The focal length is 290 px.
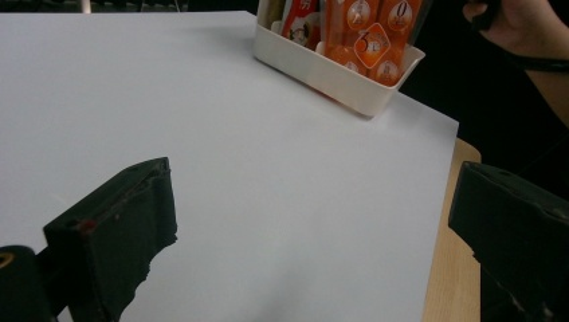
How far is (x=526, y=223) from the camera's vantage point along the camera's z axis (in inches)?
2.46

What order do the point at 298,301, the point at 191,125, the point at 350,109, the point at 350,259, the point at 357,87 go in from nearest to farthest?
the point at 298,301 < the point at 350,259 < the point at 191,125 < the point at 357,87 < the point at 350,109

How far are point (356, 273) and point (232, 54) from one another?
35.9 centimetres

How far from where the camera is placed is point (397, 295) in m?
0.200

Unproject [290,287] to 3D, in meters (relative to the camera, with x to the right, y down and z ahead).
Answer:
(0.004, 0.078, 0.179)

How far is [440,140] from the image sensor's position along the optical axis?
0.439m

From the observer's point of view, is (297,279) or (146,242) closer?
(146,242)

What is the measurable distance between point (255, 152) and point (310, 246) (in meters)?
0.104

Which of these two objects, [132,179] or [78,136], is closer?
[132,179]

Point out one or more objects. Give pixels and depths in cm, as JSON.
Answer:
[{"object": "orange snack pack", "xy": [368, 40], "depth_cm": 38.0}]

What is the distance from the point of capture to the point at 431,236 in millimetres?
259

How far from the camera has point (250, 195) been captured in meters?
0.229

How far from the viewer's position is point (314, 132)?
1.102 feet

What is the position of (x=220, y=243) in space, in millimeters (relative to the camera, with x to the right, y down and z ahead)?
(-41, 53, 188)

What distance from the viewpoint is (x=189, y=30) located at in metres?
0.458

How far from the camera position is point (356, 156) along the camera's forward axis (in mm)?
325

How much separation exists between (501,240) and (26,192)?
9.05 inches

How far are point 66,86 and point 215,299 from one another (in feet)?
0.772
